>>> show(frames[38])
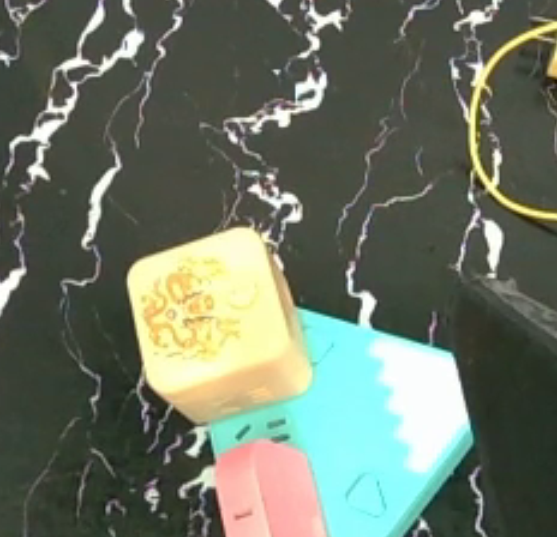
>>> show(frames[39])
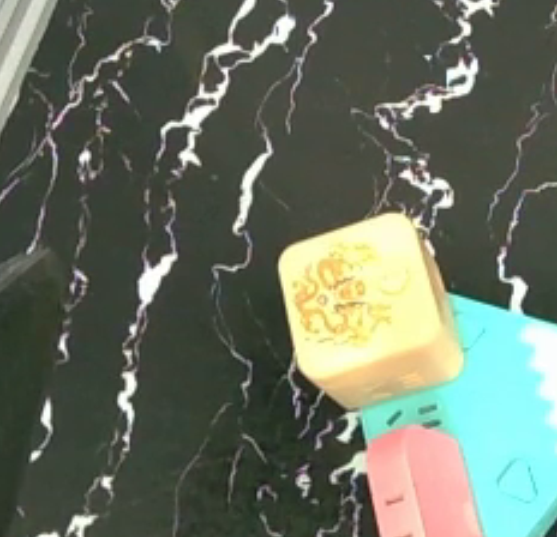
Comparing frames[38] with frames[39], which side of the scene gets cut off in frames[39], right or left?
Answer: right
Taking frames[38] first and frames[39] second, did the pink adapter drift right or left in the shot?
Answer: right
